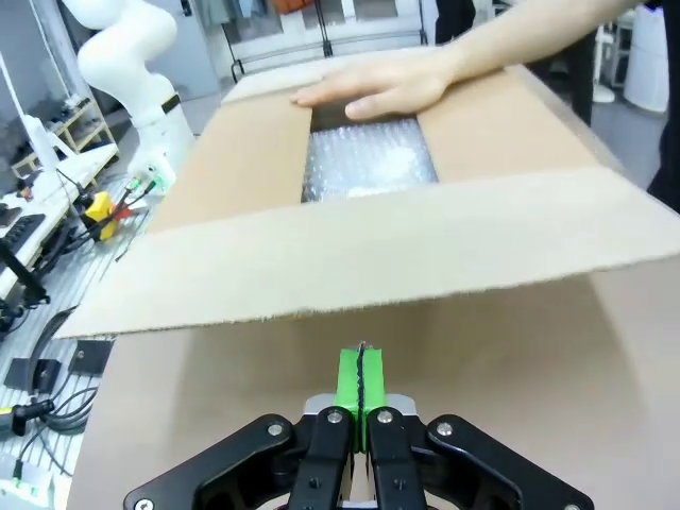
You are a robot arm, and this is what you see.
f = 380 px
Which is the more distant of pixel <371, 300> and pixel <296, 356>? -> Between pixel <371, 300> and pixel <296, 356>, the greater distance from the camera belongs to pixel <296, 356>.
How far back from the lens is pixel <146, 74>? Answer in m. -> Pixel <146, 74> lies at roughly 0.628 metres from the camera.
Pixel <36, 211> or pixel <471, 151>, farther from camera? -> In terms of distance to the camera, between pixel <36, 211> and pixel <471, 151> the larger belongs to pixel <36, 211>.
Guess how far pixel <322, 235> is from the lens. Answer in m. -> From where the picture was taken, pixel <322, 235> is about 0.205 metres away.
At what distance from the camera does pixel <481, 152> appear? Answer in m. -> The camera is separated from pixel <481, 152> by 0.272 metres.
